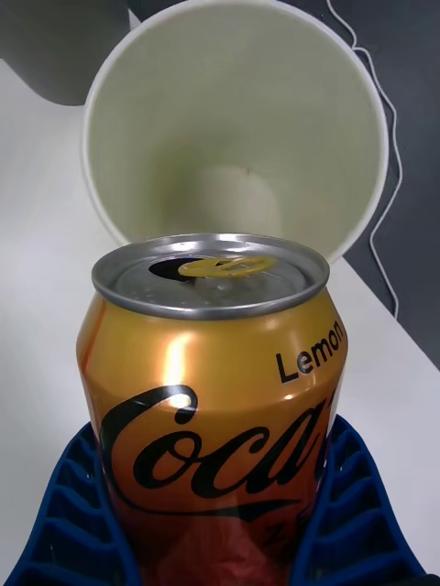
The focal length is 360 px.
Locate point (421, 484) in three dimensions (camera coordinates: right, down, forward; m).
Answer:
(0.266, 0.246, 0.462)

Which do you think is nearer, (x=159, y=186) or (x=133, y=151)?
(x=133, y=151)

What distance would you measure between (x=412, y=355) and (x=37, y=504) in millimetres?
499

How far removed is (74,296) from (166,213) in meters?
0.156

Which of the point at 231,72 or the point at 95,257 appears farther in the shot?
the point at 95,257

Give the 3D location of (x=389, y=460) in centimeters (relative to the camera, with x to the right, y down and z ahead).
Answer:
(22.2, 21.2, 45.9)

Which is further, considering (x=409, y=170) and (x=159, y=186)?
(x=409, y=170)

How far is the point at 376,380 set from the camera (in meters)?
0.461

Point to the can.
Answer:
[214, 385]

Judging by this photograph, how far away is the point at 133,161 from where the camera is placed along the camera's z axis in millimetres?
315

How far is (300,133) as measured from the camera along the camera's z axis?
332 mm

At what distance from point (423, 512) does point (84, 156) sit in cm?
55.9

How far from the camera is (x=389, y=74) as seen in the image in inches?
48.42

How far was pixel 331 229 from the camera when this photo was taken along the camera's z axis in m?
0.288

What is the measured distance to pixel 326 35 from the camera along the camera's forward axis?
24.4 cm

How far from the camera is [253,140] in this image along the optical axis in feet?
1.285

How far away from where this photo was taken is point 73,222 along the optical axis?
0.466 metres

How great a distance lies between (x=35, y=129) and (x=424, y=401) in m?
0.630
